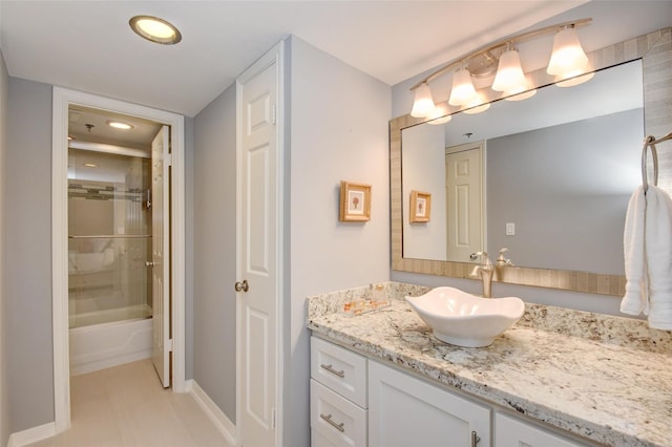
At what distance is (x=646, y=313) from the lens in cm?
88

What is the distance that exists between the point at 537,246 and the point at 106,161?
13.8 ft

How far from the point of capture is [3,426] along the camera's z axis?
161 centimetres

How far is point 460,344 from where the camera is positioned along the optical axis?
3.76 feet

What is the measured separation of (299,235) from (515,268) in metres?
1.00

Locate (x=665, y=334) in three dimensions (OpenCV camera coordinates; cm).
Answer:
(111, 37, 106)

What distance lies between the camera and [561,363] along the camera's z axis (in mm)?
1001

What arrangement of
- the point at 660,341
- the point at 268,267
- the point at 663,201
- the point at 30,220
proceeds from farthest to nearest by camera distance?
the point at 30,220 > the point at 268,267 > the point at 660,341 > the point at 663,201

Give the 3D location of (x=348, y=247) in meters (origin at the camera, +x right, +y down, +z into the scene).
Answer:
(0.06, 0.13, 1.67)

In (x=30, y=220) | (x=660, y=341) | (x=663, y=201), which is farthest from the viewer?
(x=30, y=220)

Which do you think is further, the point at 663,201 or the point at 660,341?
the point at 660,341

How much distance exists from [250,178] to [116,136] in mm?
2437

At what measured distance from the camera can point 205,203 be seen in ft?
7.50

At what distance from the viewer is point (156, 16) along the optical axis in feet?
4.26

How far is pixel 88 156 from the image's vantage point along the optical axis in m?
3.45

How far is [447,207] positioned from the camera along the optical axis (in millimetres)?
1688

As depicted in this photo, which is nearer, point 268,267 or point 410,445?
point 410,445

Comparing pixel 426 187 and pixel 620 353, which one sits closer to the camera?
pixel 620 353

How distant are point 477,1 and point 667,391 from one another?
142 centimetres

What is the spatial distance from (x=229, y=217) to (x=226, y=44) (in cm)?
95

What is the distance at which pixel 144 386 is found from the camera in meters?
2.54

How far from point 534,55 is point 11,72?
9.00 feet

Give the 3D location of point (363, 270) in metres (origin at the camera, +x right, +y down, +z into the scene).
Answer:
(0.16, 0.26, 1.75)
